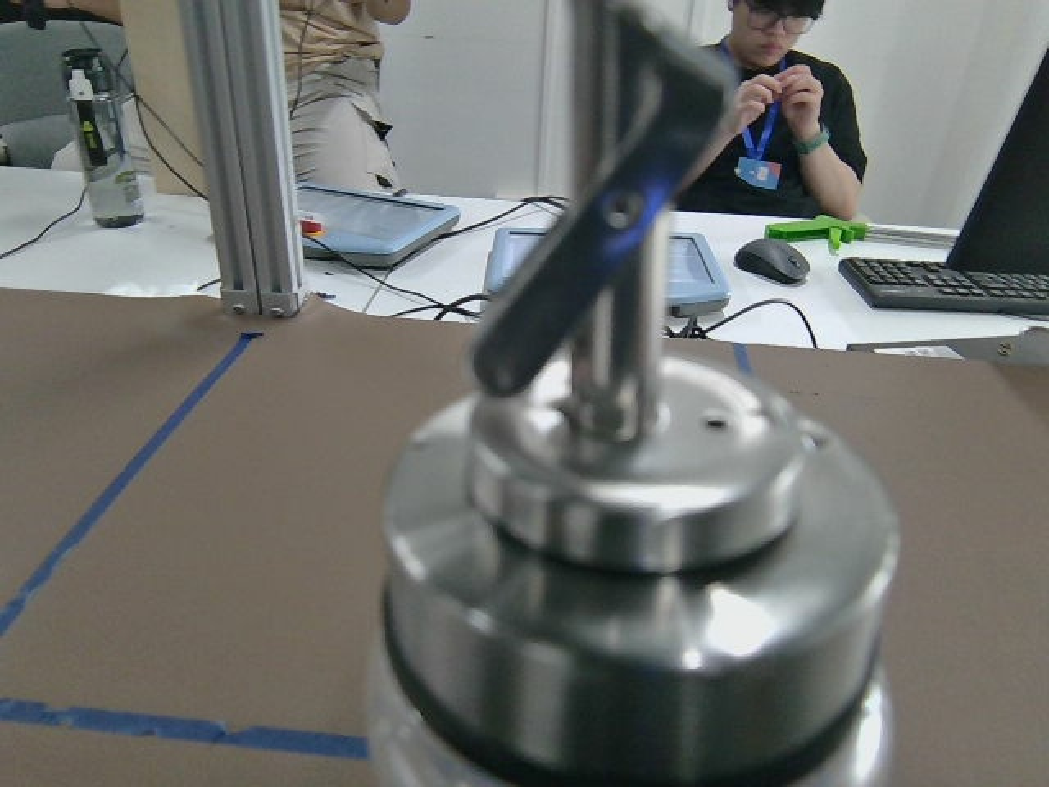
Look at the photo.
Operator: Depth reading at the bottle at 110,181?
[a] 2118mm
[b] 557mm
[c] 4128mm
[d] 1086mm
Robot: d
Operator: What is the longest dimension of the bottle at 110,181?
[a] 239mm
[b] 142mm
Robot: a
